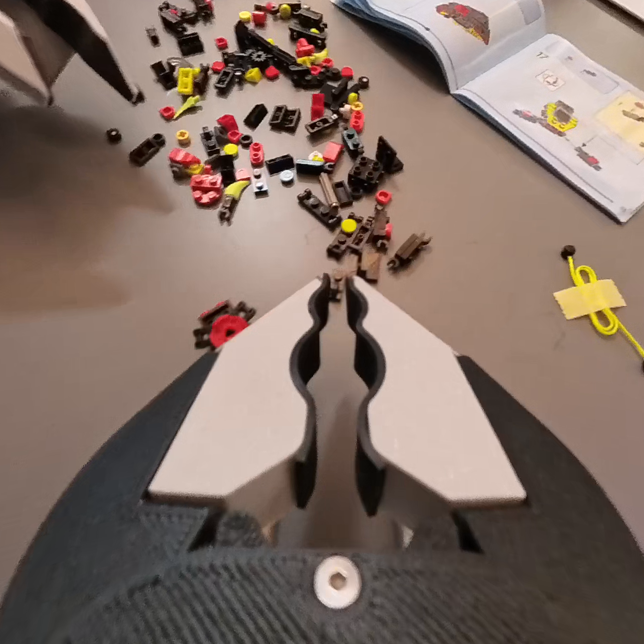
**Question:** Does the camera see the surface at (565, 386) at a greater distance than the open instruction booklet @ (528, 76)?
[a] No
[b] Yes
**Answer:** [a]

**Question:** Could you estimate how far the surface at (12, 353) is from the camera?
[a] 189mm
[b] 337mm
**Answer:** [a]

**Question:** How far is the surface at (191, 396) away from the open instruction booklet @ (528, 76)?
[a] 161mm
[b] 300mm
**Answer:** [b]

